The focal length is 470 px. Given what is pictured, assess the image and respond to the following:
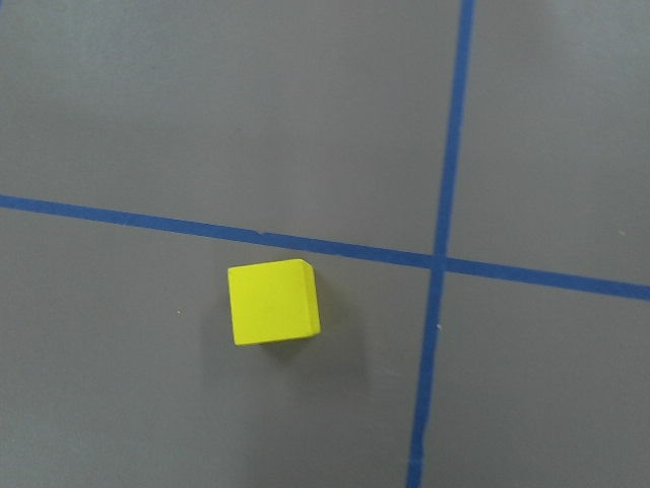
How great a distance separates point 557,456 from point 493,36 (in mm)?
302

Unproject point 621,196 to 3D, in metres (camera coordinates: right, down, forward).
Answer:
(0.207, -0.034, 0.329)

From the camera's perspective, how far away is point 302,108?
36.4 centimetres

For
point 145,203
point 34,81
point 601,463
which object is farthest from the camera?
point 34,81

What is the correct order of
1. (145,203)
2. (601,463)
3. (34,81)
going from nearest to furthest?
(601,463)
(145,203)
(34,81)

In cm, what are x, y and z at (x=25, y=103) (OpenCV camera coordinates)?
(-25.0, -11.9, 39.3)

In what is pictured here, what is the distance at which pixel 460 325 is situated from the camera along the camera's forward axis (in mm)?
331

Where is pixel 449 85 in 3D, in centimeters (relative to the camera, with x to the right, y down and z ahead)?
(9.3, -12.0, 35.2)

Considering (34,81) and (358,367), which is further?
(34,81)

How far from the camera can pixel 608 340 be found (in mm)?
319

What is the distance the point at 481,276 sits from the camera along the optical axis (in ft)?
1.094

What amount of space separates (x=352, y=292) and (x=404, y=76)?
16.7 cm

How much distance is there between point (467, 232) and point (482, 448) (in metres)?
0.149

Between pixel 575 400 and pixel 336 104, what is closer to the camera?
pixel 575 400

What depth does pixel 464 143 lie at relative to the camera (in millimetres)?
346

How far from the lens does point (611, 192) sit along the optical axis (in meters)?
0.330

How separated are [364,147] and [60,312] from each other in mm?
267

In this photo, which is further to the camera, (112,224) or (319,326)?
(112,224)

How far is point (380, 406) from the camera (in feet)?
1.085

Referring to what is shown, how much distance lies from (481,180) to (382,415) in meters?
0.182

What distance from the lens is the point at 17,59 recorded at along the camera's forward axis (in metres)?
0.399

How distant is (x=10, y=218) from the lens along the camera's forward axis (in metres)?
0.382

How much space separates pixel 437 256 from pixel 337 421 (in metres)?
0.136
